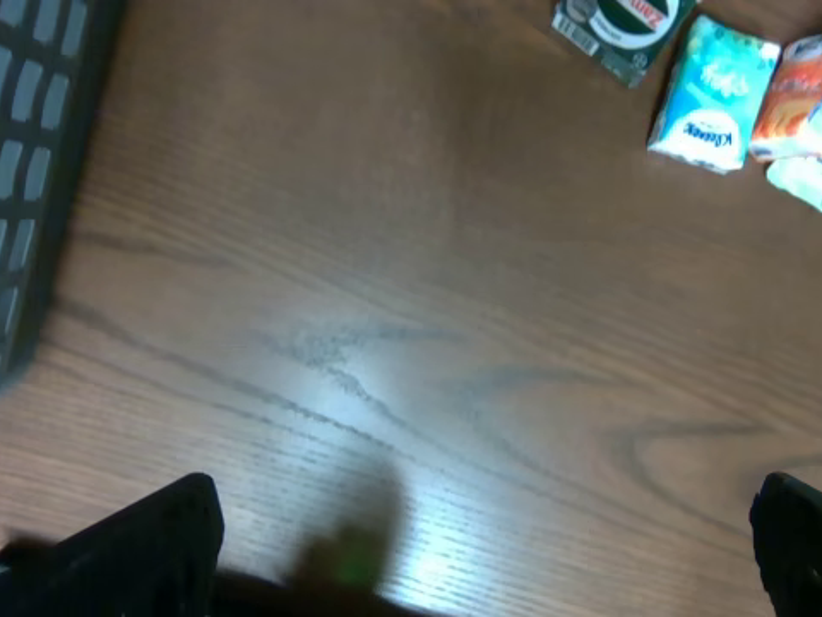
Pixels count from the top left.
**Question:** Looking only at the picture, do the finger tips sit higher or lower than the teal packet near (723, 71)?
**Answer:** lower

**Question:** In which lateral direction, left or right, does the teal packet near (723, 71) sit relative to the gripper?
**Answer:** right

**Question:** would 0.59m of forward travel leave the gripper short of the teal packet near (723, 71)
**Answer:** nope

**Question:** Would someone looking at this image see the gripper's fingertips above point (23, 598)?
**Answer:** yep

